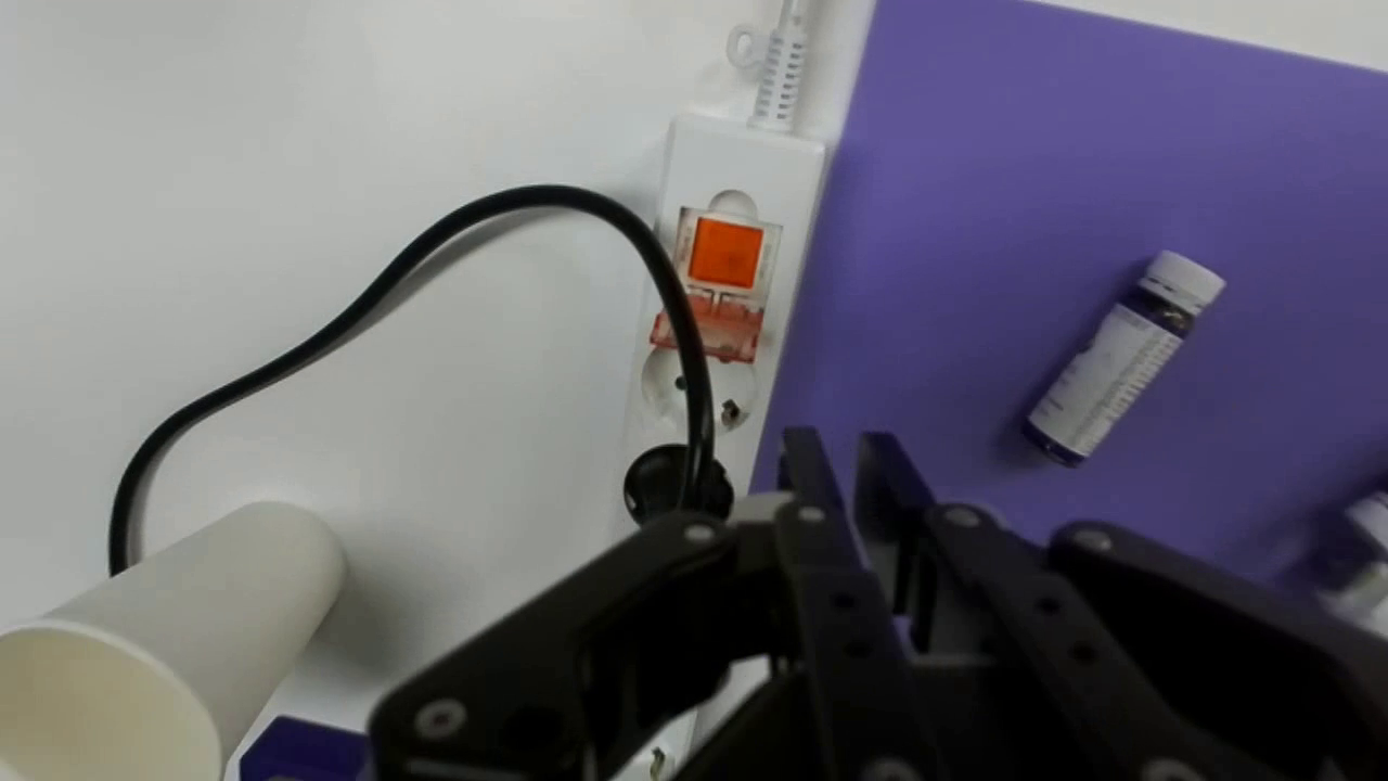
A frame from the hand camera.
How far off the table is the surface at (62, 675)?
About 10.6 centimeters.
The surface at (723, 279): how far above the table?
About 3.8 centimeters.
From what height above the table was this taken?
About 28.9 centimeters.
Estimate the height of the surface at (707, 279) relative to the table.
About 3.8 centimeters.
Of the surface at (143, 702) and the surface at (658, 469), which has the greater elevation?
The surface at (143, 702).
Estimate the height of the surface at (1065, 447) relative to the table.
About 2.3 centimeters.
